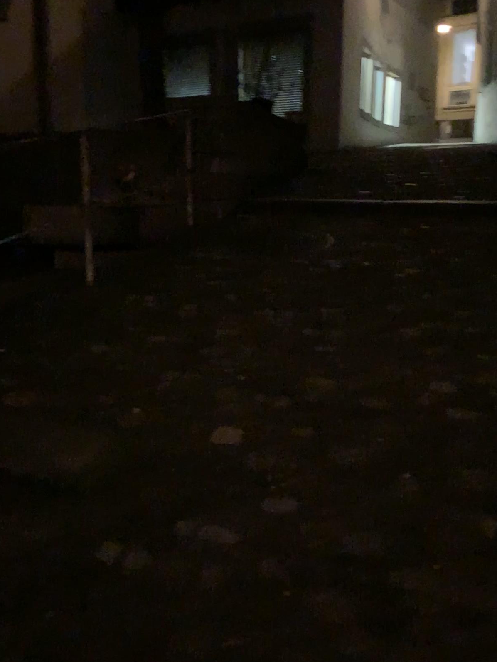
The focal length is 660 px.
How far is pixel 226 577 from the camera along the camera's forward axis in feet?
5.22

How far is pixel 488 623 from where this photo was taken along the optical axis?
145 centimetres

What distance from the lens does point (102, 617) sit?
4.85 feet

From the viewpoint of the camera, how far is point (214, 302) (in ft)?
10.4

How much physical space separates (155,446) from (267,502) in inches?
17.4

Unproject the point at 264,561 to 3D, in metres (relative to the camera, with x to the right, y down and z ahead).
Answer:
(0.04, 0.56, 1.64)

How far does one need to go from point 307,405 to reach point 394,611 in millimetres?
888

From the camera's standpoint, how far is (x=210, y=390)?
239cm

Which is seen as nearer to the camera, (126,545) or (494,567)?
(494,567)

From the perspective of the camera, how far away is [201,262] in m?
3.77

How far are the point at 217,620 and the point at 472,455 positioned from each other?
0.95 m

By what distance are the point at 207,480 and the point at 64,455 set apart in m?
0.47

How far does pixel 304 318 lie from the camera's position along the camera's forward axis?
116 inches

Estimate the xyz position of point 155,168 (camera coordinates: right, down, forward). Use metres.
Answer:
(-0.70, -1.21, 4.91)

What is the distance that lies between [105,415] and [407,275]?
1886mm

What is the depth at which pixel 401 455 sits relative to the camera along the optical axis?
201cm

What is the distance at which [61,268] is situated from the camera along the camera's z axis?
412 cm

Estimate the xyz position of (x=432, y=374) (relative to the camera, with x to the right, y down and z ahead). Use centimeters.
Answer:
(69, 16, 246)

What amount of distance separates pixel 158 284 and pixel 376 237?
1495mm
